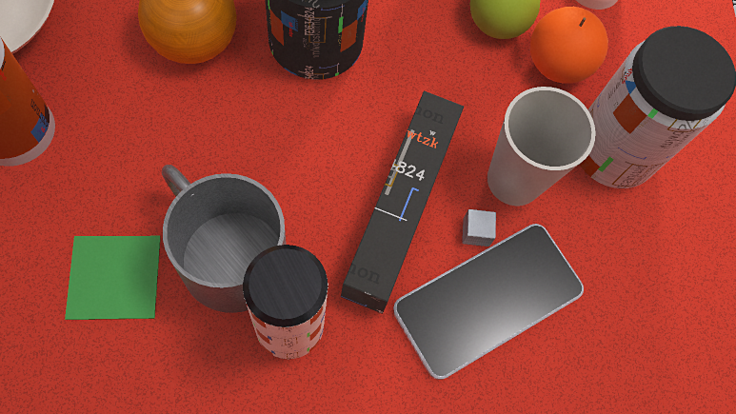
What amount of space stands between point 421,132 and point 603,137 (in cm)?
14.7

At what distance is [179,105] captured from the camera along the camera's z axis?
0.654 meters

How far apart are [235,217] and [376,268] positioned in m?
0.130

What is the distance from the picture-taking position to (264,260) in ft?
1.555

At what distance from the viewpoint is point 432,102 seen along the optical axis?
0.626m

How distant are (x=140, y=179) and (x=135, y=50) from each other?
0.406ft

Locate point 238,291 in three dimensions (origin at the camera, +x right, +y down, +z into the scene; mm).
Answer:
(-92, 60, 537)

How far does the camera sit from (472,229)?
610 mm

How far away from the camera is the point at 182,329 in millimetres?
588

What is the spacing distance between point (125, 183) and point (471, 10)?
339 millimetres

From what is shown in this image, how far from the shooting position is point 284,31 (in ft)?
2.006

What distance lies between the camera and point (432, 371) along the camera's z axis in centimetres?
58.3

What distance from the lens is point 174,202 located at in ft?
1.767

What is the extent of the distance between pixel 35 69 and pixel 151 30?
121mm

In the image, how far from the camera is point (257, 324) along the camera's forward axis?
1.608ft

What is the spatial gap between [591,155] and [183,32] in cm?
35.2

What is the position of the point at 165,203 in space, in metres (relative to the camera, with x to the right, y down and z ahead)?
(-0.167, -0.003, 0.622)

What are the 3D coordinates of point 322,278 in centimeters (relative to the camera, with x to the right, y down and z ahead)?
(-2.9, 4.5, 47.3)
